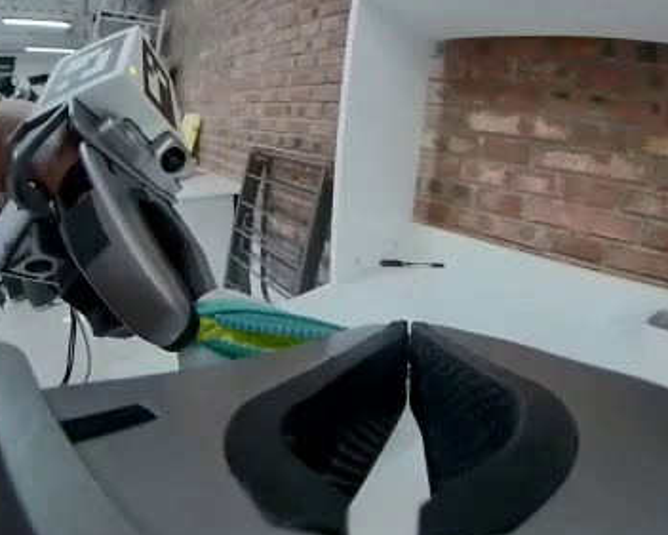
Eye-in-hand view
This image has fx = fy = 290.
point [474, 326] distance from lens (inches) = 16.9
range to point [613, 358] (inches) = 12.1
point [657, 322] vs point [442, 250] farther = point [442, 250]
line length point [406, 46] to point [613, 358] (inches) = 25.8
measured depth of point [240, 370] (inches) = 3.2
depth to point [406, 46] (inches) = 16.8
